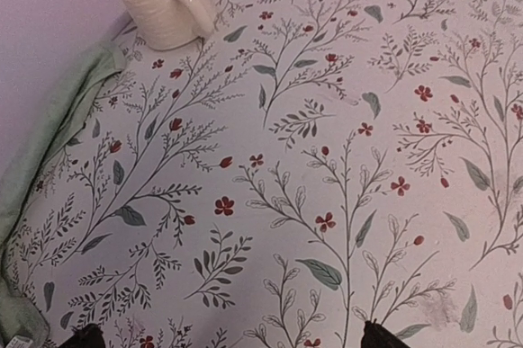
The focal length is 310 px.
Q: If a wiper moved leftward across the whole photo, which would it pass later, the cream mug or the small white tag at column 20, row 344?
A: the small white tag
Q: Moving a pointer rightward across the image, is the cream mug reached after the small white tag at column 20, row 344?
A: yes
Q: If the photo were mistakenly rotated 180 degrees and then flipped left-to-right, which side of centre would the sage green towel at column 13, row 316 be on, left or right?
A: left
